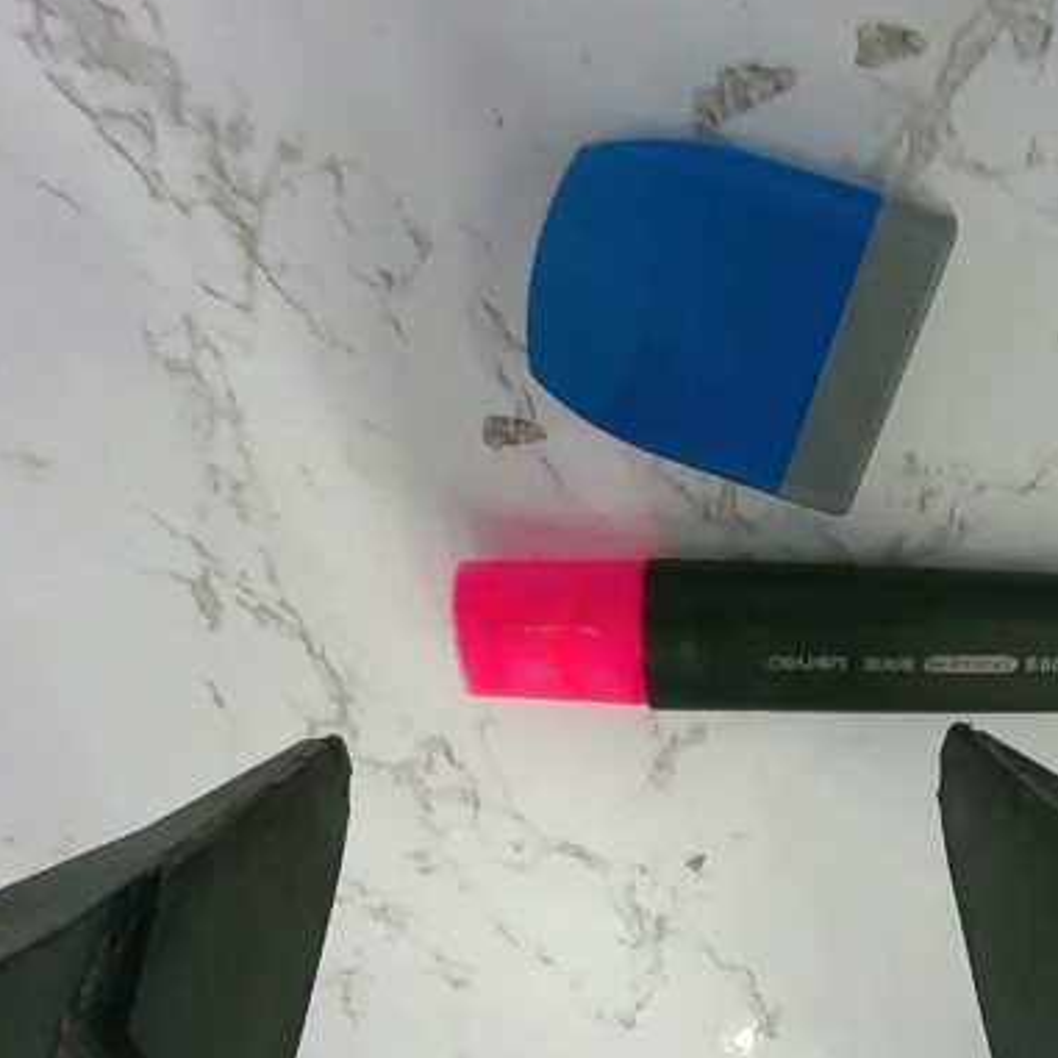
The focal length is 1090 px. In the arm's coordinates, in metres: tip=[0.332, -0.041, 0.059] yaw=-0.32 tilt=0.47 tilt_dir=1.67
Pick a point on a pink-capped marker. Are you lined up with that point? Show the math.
Pink-capped marker: pixel (712, 634)
Spot straight below the gripper: (679, 656)
Gap right in the image: about 0.006 m
Gap up in the image: about 0.004 m
Image right, in the arm's axes = (cos(yaw), sin(yaw)) = (cos(-0.32), sin(-0.32)) = (0.949, -0.315)
Image up, in the arm's axes = (-sin(yaw), cos(yaw)) = (0.315, 0.949)
Move = gap right * image right + gap up * image up = 0.006 * (0.949, -0.315) + 0.004 * (0.315, 0.949) = (0.007, 0.002) m
Goal = tip + move = (0.332, -0.041) + (0.007, 0.002) = (0.339, -0.039) m
Distance to move = sqrt(0.007^2 + 0.002^2) = 0.007 m
Lined up (within 0.02 m)? 0.007 < 0.02, so yes
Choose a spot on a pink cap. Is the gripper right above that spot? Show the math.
Pink cap: pixel (545, 626)
Spot straight below the gripper: (679, 656)
Gap right in the image: about -0.022 m
Gap up in the image: about 0.003 m
Image right, in the arm's axes = (cos(yaw), sin(yaw)) = (cos(-0.32), sin(-0.32)) = (0.949, -0.315)
Image up, in the arm's axes = (-sin(yaw), cos(yaw)) = (0.315, 0.949)
Move = gap right * image right + gap up * image up = -0.022 * (0.949, -0.315) + 0.003 * (0.315, 0.949) = (-0.020, 0.010) m
Goal = tip + move = (0.332, -0.041) + (-0.020, 0.010) = (0.312, -0.031) m
Distance to move = sqrt((-0.020)^2 + 0.010^2) = 0.022 m
Lined up (within 0.02 m)? 0.022 >= 0.02, so no
